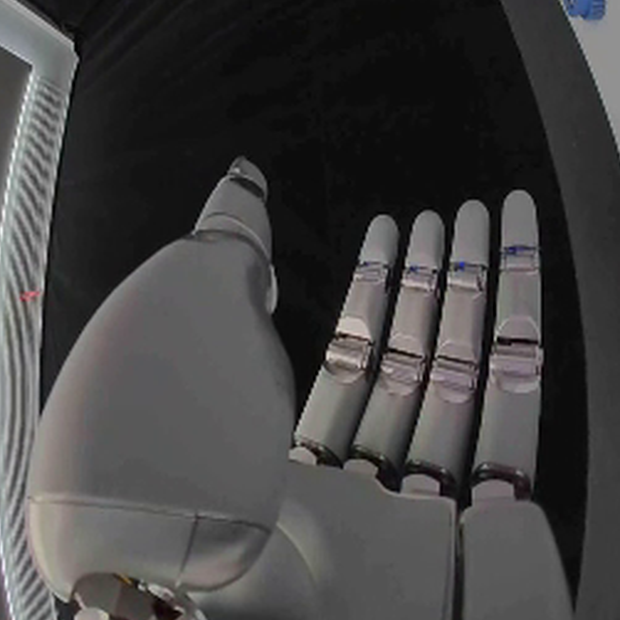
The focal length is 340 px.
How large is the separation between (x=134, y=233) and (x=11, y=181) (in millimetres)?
718

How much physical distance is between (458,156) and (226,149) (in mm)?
515

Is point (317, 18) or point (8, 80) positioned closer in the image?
point (317, 18)

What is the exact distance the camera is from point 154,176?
0.835 m

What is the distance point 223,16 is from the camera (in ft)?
2.593

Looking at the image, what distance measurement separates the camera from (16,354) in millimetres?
961

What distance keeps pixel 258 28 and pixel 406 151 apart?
49.6cm

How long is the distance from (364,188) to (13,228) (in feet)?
4.283

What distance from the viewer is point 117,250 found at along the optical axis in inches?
34.59

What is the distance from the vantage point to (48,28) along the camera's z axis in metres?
1.005

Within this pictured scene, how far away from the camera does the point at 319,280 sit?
0.623m

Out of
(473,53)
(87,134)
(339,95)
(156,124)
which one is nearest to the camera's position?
(473,53)

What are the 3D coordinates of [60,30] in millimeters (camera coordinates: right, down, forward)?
(-1173, -1045, 1065)

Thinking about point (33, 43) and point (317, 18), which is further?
point (33, 43)

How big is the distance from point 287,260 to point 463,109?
0.407m

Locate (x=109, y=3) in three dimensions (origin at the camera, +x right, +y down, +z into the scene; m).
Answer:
(-0.915, -1.131, 1.097)

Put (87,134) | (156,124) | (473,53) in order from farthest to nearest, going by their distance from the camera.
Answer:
1. (87,134)
2. (156,124)
3. (473,53)

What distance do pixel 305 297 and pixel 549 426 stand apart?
0.466 meters

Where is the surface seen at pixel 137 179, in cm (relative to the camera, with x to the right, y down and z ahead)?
(-50.9, -30.6, 86.7)

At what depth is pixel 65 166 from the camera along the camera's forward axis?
108.6 centimetres

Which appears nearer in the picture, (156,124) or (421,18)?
(421,18)

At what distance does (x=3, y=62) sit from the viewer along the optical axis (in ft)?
2.777

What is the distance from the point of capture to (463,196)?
0.529m
